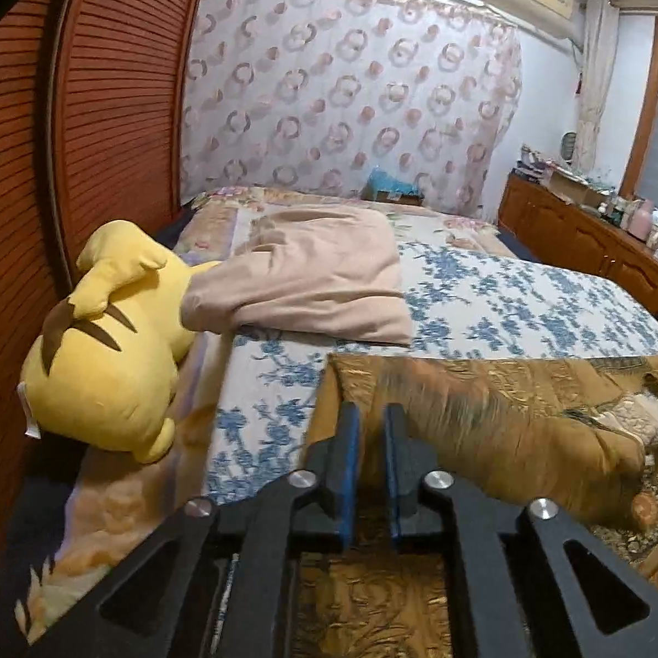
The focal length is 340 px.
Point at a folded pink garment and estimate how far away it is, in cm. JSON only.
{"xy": [317, 280], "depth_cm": 28.5}
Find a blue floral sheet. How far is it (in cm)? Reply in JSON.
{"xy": [515, 302], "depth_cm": 40.1}
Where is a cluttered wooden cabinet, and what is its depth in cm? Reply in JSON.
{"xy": [625, 258], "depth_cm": 130.5}
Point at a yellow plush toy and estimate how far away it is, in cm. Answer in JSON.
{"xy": [102, 357], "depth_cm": 30.7}
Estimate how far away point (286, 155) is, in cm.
185.1
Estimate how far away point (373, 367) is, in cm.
22.3
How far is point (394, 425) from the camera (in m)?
0.099
